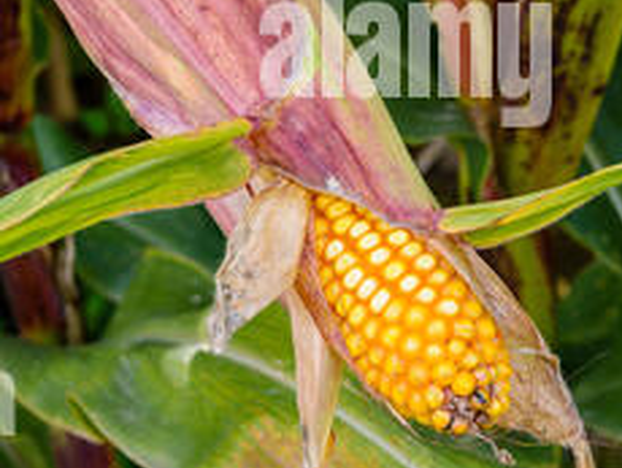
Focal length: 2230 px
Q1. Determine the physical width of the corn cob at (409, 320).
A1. Looks like 40 millimetres.

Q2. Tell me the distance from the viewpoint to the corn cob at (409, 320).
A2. It's 645 millimetres away.

